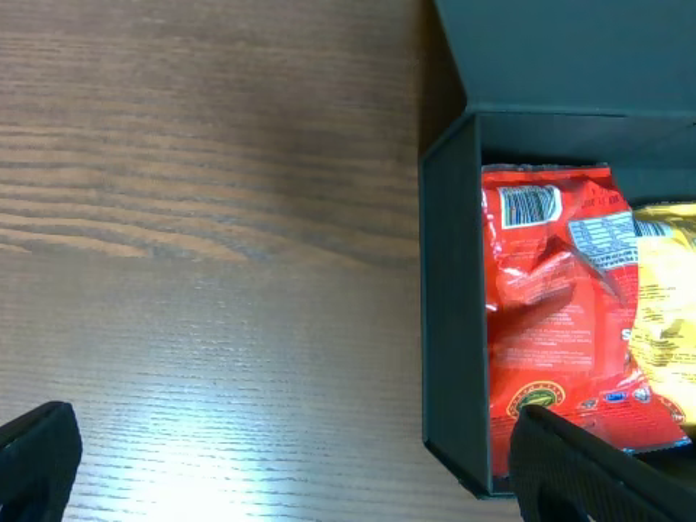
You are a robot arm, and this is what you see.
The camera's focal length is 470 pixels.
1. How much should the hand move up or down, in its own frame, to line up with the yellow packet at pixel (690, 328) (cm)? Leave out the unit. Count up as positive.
-7.1
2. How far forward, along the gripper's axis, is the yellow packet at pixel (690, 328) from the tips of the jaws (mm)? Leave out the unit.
142
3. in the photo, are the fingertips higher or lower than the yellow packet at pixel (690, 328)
lower
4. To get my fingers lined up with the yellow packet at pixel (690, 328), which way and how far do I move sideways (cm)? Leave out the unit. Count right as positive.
21.8
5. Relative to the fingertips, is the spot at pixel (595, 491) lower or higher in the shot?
lower
